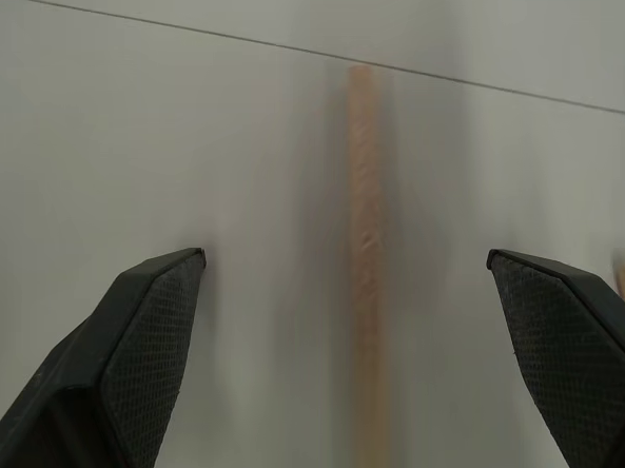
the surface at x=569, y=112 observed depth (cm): 13.5
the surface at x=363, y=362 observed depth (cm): 10.5
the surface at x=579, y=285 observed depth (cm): 7.2
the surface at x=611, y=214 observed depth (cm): 12.7
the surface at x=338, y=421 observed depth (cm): 10.1
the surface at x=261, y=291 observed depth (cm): 10.6
